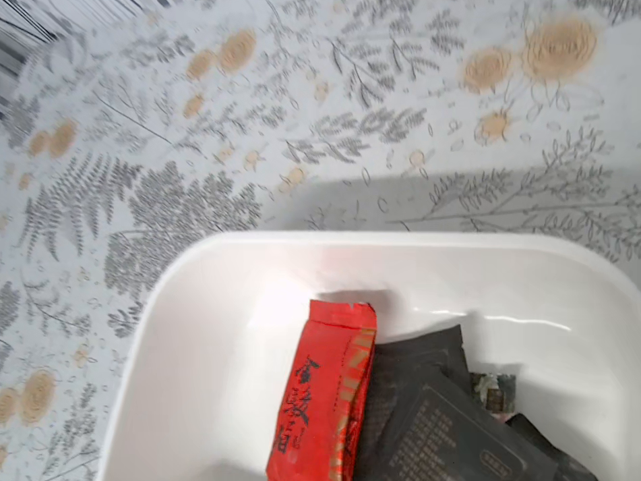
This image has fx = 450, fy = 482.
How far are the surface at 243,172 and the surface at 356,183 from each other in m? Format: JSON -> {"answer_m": 0.100}
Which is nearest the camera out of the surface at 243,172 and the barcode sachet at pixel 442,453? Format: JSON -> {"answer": "barcode sachet at pixel 442,453"}
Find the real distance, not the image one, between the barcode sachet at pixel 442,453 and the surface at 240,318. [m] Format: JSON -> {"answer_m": 0.150}
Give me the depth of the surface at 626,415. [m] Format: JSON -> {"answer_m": 0.160}
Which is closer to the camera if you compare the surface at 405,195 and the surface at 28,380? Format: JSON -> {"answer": "surface at 405,195"}
